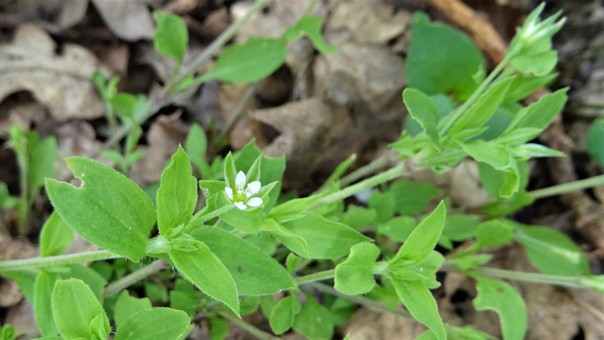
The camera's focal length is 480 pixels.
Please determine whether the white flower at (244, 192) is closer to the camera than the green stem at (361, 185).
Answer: Yes.
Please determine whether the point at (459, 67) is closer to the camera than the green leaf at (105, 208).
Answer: No.
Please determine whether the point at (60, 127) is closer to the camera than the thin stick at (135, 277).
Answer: No.
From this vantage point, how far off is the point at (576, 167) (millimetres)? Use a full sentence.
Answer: The depth of the point at (576, 167) is 215 millimeters.
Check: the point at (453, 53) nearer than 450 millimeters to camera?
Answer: Yes.
